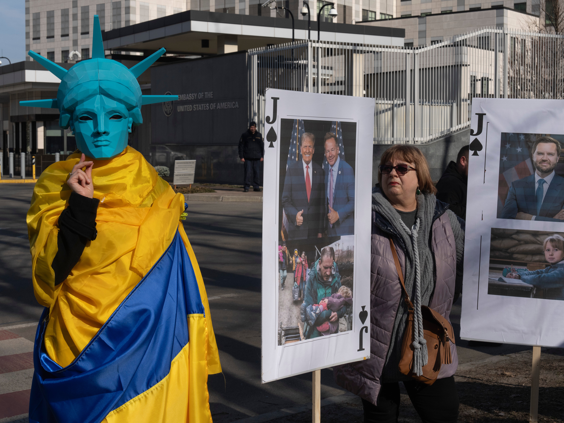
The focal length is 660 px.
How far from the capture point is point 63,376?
102 inches

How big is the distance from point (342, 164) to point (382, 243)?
0.47 meters

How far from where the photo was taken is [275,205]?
2.69 metres

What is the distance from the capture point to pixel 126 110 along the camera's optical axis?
9.48ft

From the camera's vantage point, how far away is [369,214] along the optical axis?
10.2 ft

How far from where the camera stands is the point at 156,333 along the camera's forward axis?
2.66 metres

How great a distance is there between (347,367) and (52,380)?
140cm

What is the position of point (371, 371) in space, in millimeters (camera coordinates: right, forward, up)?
(428, 3128, -766)

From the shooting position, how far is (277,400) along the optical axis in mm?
4674

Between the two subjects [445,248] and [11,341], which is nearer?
[445,248]

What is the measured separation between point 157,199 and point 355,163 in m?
0.93

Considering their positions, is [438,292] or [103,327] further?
[438,292]

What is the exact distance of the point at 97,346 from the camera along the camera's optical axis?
8.47ft

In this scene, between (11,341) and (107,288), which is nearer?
(107,288)

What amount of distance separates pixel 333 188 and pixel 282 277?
486 millimetres

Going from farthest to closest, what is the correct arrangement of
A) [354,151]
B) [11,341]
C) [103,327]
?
[11,341] > [354,151] > [103,327]

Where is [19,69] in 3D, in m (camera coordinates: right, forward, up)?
(-13.44, 33.86, 7.28)

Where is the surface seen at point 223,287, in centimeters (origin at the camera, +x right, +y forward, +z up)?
(-71, 799, -92)

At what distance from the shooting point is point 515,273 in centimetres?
343

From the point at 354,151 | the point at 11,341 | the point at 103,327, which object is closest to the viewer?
the point at 103,327

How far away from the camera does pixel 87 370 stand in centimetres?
258

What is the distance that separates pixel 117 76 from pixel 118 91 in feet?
0.26

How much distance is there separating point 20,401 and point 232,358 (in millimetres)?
1723
